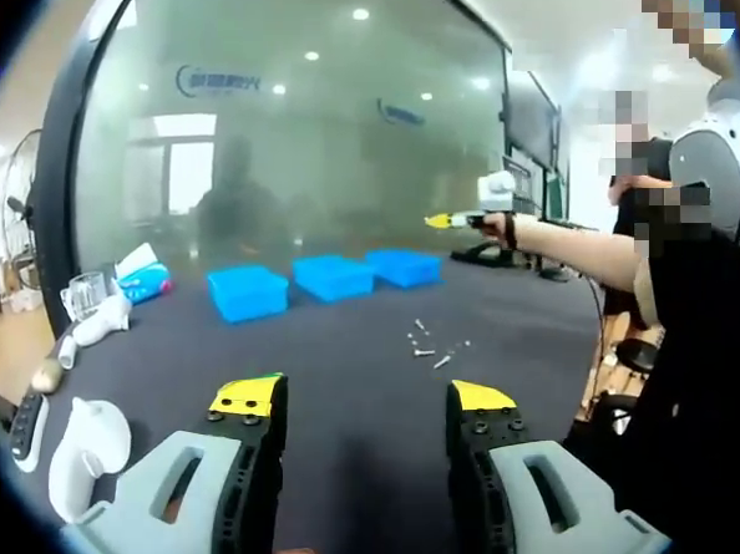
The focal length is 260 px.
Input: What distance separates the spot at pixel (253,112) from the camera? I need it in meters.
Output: It's roughly 0.545 meters from the lens.
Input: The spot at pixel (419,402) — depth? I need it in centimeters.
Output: Estimated at 22.5 centimeters.
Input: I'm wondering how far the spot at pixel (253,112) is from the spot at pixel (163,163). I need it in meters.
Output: 0.268 meters
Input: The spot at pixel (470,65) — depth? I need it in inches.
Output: It's about 37.9 inches away.
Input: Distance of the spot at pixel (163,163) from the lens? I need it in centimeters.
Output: Maybe 44.6 centimeters.
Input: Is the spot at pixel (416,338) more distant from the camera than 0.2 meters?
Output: yes
